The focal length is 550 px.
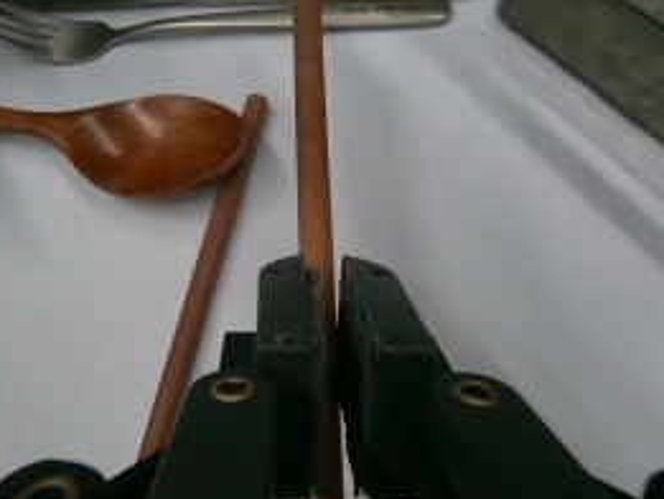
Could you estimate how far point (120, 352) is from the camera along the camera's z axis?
0.16 meters

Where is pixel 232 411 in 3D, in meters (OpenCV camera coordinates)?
(-0.012, 0.019, 0.064)

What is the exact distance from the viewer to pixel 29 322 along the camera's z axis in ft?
0.53

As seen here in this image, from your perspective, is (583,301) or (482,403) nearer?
(482,403)

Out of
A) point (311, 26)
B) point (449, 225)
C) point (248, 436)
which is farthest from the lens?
point (449, 225)

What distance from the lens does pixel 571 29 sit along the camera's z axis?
0.591 feet

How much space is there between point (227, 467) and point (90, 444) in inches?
4.36

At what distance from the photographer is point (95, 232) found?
17.6 cm

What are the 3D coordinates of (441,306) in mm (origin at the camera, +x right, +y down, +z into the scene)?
(30, 16, 159)

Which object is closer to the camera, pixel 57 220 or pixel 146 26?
pixel 57 220

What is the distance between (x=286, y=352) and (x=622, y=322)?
0.378 feet

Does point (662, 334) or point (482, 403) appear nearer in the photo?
point (482, 403)

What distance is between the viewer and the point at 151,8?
223 mm

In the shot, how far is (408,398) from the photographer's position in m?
0.08

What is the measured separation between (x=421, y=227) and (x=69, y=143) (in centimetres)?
11.8

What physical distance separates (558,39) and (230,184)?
114 millimetres

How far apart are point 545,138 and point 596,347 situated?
6.7 cm

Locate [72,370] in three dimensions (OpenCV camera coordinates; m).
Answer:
(-0.077, 0.036, 0.155)

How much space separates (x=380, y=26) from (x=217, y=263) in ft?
0.35

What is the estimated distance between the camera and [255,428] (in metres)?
0.06

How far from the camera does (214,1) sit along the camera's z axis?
0.22 meters

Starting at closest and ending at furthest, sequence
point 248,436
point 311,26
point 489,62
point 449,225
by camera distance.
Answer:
point 248,436, point 311,26, point 449,225, point 489,62

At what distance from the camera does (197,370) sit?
15.3cm
